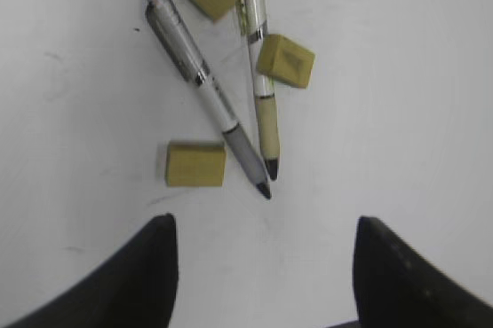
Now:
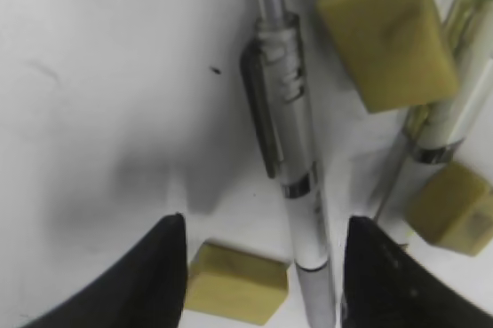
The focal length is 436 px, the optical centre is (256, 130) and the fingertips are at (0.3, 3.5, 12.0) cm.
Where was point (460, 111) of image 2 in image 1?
[253, 6]
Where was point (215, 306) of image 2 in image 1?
[188, 177]
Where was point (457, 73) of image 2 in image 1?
out of view
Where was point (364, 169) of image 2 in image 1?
[234, 63]
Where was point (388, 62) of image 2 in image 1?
out of view
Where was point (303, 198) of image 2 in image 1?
[206, 83]
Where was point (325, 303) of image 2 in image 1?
[249, 153]
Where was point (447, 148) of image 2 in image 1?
[259, 28]
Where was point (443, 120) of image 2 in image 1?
[250, 14]
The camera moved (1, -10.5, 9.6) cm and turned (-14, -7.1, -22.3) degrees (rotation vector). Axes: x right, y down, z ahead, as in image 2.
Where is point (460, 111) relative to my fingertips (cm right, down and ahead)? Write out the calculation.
Same point in image 1: (253, 6)
Lens distortion: small
Corrected for the turn = (253, 6) rotated by (14, 7.1, 22.3) degrees = (384, -100)
Shift in y = -100 - 111 = -211 px
Pixels from centre = -100 - 130 = -230 px
Depth = (focal length * move down - pixels from centre * move ahead) / shift = (436 * (-10.5) - (-230) * 9.6) / (-211) = (-4578 - (-2208)) / (-211) = -2370 / (-211) = 11.2 cm
Right of the camera = (x - centre x) * depth / focal length = (460 - 256) * 11.2 / 436 = 5.2 cm
Down from the camera = (y - centre y) * depth / focal length = (111 - 130) * 11.2 / 436 = -0.5 cm
Offset = (right, down, depth) - fingertips = (5.2, -0.5, 11.2) - (0.3, 3.5, 12.0) = (4.9, -4.0, -0.8) cm
Between the fingers? no
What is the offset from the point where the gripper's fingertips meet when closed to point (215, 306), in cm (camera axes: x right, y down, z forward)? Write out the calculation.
Same point in image 1: (188, 177)
Lens distortion: small
Corrected for the turn = (188, 177) rotated by (14, 7.1, 22.3) degrees = (249, 54)
Shift in y = 54 - 306 = -252 px
Pixels from centre = 54 - 130 = -76 px
Depth = (focal length * move down - pixels from centre * move ahead) / shift = (436 * (-10.5) - (-76) * 9.6) / (-252) = (-4578 - (-729.6)) / (-252) = -3848.4 / (-252) = 15.3 cm
Right of the camera = (x - centre x) * depth / focal length = (215 - 256) * 15.3 / 436 = -1.4 cm
Down from the camera = (y - centre y) * depth / focal length = (306 - 130) * 15.3 / 436 = 6.2 cm
Offset = (right, down, depth) - fingertips = (-1.4, 6.2, 15.3) - (0.3, 3.5, 12.0) = (-1.7, 2.7, 3.3) cm
Between the fingers? no
